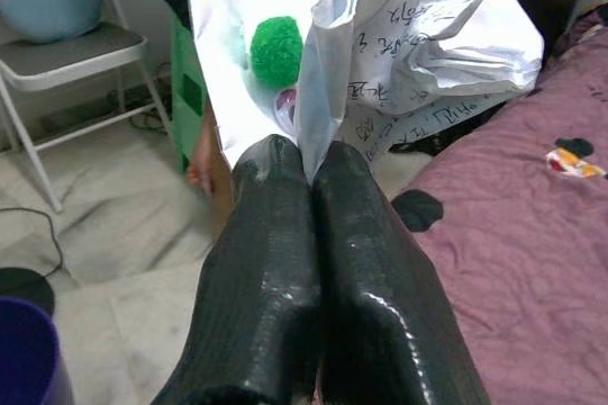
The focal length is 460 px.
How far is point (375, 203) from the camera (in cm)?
7.0
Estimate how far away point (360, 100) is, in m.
0.114
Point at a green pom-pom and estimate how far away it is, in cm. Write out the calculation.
Pixel: (275, 51)
Endpoints: (276, 17), (276, 90)
Apparent size = 90 - 17 = 73 px
True size ≈ 1.9 cm
Depth = focal length × true size / apparent size = 460 × 1.9 / 73 = 12.0 cm
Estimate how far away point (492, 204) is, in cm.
59.3
